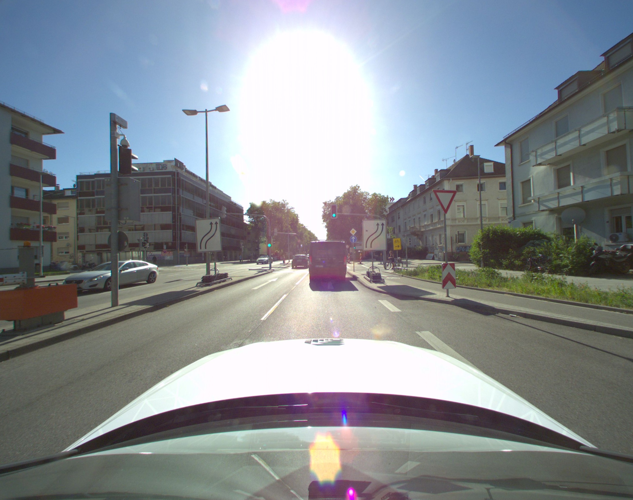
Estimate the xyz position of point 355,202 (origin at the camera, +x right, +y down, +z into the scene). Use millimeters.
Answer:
(9258, -12021, 63064)

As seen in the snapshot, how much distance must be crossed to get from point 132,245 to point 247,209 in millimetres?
37583

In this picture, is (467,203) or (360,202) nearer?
(467,203)

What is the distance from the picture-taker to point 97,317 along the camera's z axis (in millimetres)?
5270

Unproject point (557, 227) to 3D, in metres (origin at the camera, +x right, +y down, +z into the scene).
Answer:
(17.47, -1.56, 17.48)

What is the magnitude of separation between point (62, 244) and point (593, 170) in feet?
233

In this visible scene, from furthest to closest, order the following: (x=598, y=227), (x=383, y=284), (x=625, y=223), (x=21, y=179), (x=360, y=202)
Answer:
(x=360, y=202)
(x=21, y=179)
(x=598, y=227)
(x=625, y=223)
(x=383, y=284)

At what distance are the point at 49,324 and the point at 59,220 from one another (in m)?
58.4

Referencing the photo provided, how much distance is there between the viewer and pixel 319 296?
823cm

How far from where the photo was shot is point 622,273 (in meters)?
11.4

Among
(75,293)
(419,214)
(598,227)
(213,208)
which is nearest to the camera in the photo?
(75,293)

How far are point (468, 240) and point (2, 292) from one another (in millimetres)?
39258

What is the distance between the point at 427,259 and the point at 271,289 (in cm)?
3572

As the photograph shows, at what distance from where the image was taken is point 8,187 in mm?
20304

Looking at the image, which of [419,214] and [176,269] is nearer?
[176,269]

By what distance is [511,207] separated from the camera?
70.9 feet

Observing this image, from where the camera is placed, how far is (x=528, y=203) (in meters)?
19.8

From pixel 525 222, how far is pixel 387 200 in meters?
45.9

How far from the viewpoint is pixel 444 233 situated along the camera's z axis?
34.3 meters

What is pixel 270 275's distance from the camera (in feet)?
54.9

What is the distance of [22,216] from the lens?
22.2m

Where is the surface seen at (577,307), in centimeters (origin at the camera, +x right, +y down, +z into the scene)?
(638, 143, 589)

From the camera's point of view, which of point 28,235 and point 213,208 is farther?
point 213,208
